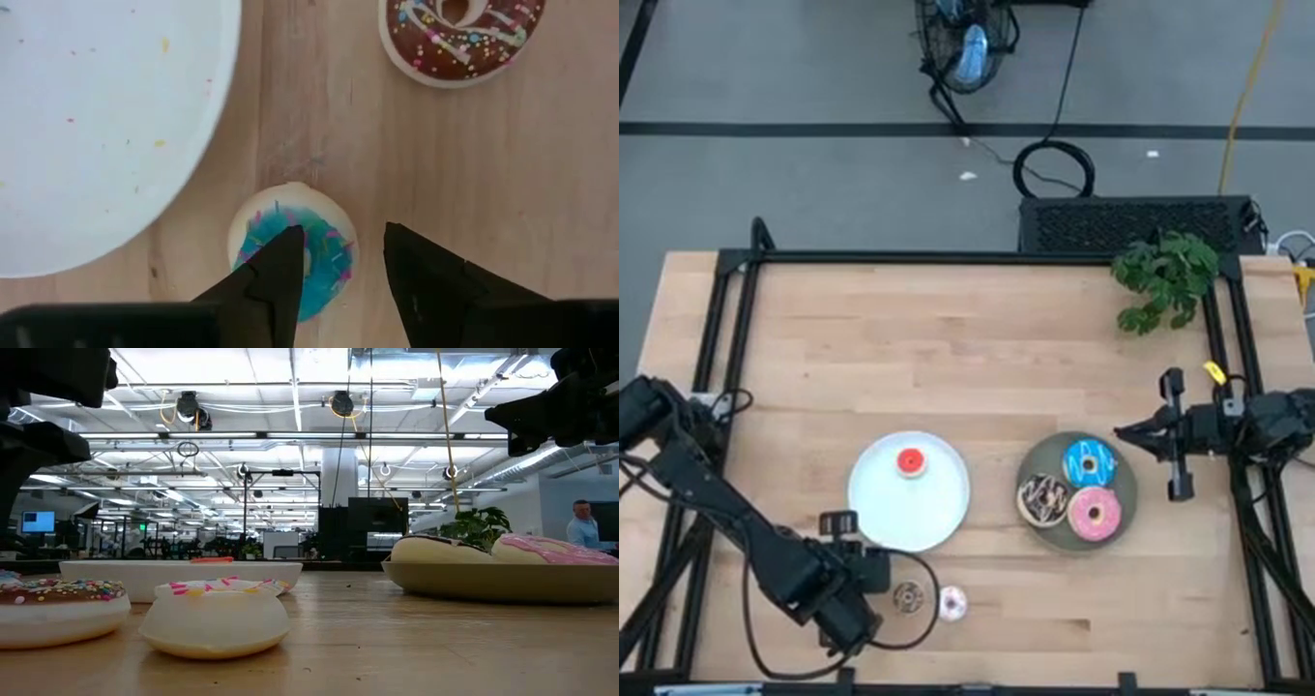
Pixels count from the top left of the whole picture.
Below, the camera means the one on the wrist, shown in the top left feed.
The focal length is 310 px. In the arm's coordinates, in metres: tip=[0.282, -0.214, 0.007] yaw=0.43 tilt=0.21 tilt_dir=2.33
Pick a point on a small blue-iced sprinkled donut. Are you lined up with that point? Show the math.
Small blue-iced sprinkled donut: pixel (329, 254)
Spot straight below the gripper: (340, 229)
Gap right in the image ≈ -0.004 m
Gap up in the image ≈ -0.008 m
Image right, in the arm's axes = (cos(yaw), sin(yaw)) = (cos(0.43), sin(0.43)) = (0.909, 0.417)
Image up, in the arm's axes = (-sin(yaw), cos(yaw)) = (-0.417, 0.909)
Move = gap right × image right + gap up × image up = -0.004 × (0.909, 0.417) + (-0.008) × (-0.417, 0.909) = (0.000, -0.009) m
Goal = tip + move = (0.282, -0.214) + (0.000, -0.009) = (0.282, -0.223) m
Distance to move = √(0.000² + (-0.009)²) = 0.009 m
Lined up (within 0.02 m)? 0.009 < 0.02, so yes
